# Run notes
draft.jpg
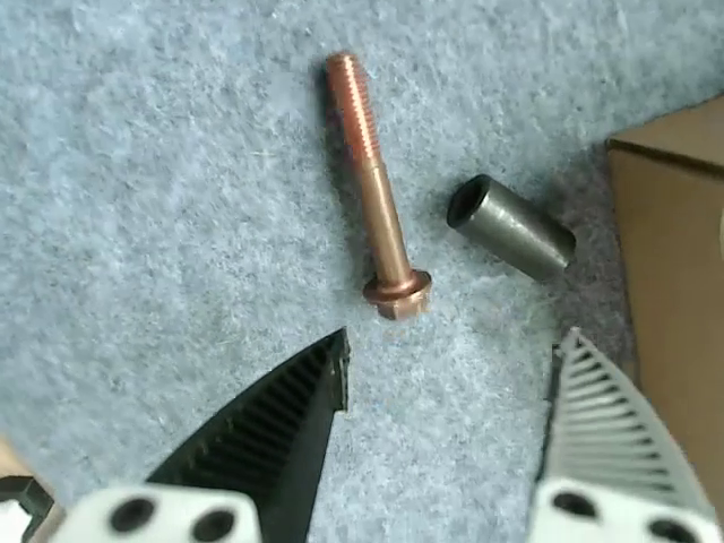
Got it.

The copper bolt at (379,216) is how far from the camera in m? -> It's 0.143m away.
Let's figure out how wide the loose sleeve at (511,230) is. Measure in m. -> Probably around 0.017m.
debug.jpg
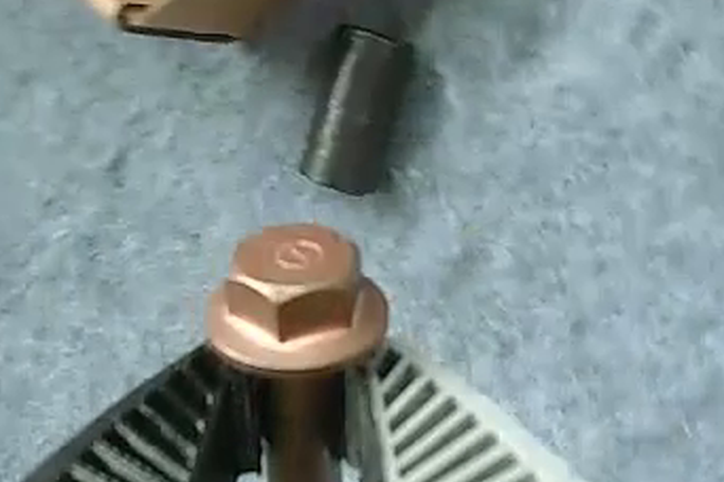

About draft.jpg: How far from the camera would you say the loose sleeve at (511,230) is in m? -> I'd estimate 0.142m.
